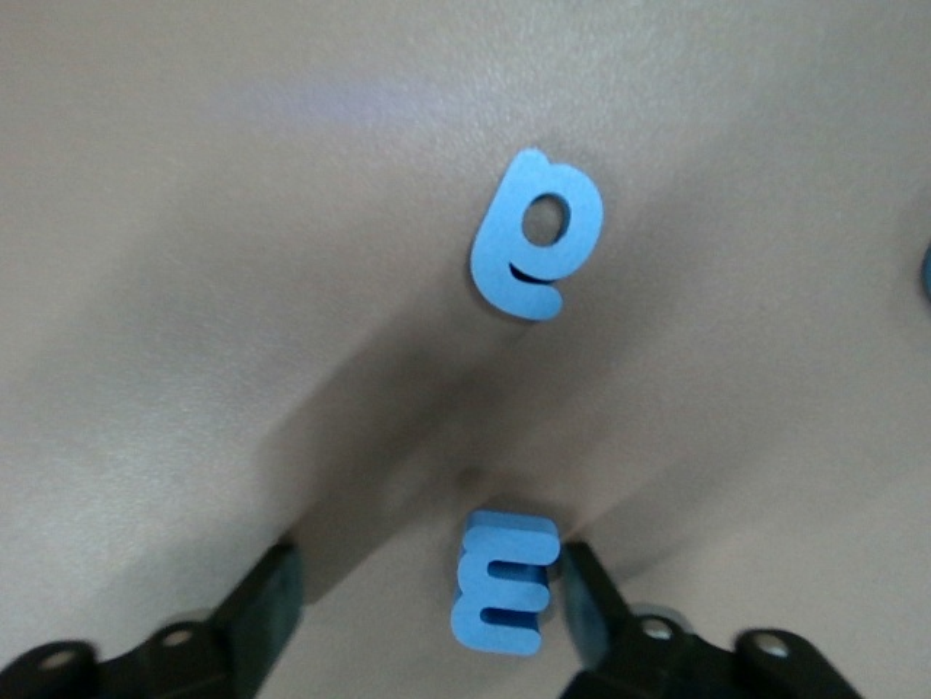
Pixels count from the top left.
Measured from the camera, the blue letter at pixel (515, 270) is 0.13 meters away.
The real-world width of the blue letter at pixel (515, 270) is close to 0.02 meters.
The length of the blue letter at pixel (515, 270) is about 0.03 meters.
